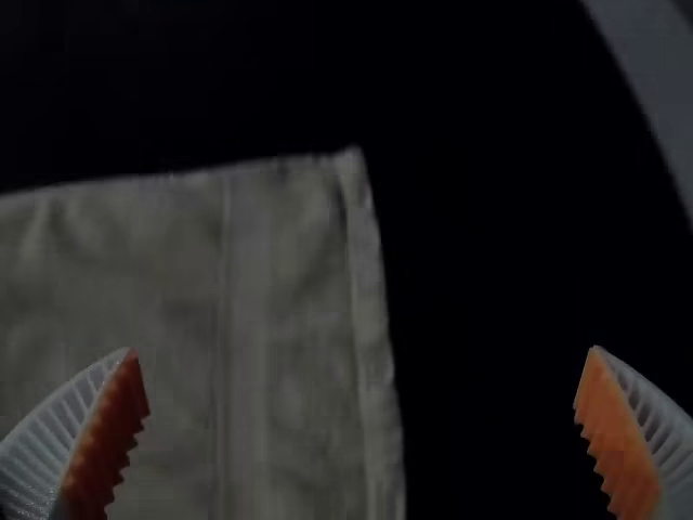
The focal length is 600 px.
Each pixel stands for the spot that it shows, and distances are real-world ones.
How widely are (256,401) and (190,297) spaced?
0.074 m

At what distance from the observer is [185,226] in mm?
347

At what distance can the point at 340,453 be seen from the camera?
10.51 inches

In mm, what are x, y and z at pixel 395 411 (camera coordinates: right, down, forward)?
(19, 65, 275)

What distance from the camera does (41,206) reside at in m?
0.374

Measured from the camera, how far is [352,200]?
0.343 m

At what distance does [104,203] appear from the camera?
14.48 inches

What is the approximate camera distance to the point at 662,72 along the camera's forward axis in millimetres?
399

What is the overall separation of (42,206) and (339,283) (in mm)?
232

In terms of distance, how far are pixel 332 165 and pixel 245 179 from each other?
5.5cm

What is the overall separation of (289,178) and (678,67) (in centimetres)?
33.6

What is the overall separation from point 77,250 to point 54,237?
0.088 ft

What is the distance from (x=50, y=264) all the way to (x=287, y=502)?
22.1cm

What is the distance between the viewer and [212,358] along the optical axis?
0.300 meters

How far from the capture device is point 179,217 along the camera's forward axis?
35.2 cm

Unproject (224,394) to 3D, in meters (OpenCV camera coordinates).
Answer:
(-0.065, 0.061, 0.288)

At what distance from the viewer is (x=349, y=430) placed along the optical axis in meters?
0.273

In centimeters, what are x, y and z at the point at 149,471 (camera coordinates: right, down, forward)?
(-10.4, 10.0, 27.0)
